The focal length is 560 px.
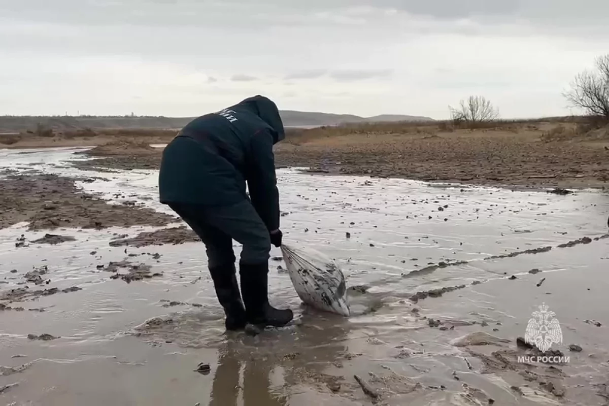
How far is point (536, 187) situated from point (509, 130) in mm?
26744

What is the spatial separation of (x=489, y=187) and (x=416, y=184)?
1.81 meters

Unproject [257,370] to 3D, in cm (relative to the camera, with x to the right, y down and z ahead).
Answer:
(-29, 102, 340)

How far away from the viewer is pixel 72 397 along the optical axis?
10.0 feet

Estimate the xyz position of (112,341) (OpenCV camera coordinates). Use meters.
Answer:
(-1.33, 0.96, 3.88)

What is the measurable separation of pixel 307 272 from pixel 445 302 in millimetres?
1138

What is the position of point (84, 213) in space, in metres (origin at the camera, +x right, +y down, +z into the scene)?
(-3.74, 0.18, 9.48)

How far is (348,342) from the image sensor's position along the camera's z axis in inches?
149

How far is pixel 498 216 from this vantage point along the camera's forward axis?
8.17 m

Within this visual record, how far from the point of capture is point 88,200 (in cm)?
1113

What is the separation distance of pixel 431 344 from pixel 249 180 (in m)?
1.63

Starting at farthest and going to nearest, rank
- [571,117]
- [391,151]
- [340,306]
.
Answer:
[571,117]
[391,151]
[340,306]

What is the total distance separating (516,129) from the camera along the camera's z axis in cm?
3862

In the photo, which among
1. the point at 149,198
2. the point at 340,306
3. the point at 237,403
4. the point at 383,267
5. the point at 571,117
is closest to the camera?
the point at 237,403

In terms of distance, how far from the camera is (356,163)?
64.7 ft

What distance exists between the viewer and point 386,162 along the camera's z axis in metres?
19.4

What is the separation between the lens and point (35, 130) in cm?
5900

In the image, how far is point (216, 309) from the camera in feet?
14.8

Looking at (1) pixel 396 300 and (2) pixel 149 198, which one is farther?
(2) pixel 149 198

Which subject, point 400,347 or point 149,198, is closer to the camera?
point 400,347

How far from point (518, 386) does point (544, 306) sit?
143 cm

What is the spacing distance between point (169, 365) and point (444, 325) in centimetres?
191
